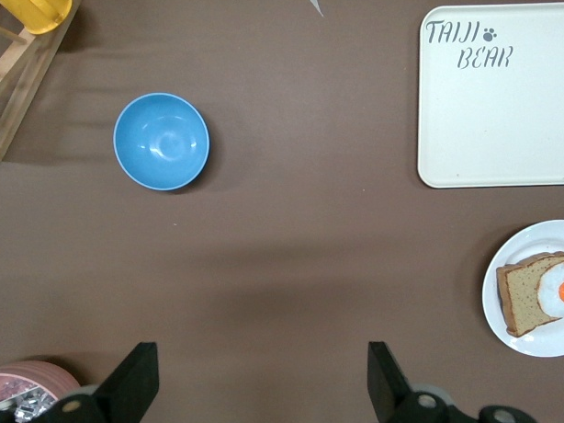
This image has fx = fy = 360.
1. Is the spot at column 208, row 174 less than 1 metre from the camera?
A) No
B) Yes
B
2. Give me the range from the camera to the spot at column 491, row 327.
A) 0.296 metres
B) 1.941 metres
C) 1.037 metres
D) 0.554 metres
D
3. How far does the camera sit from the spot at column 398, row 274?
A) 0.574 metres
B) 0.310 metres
A
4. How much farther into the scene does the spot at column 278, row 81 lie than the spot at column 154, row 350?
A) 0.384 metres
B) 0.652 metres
A
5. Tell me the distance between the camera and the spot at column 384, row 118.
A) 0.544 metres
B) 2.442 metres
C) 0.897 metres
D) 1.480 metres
A
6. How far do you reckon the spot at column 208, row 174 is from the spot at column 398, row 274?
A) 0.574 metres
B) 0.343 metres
B
